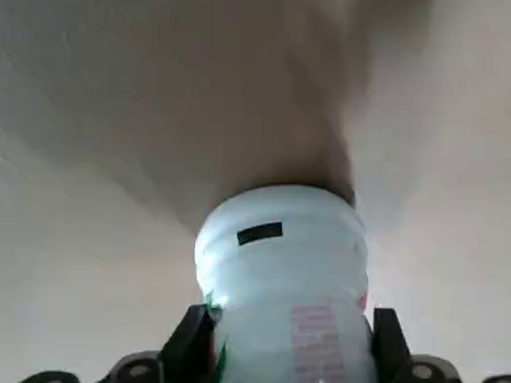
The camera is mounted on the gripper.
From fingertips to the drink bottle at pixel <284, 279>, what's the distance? 29 mm
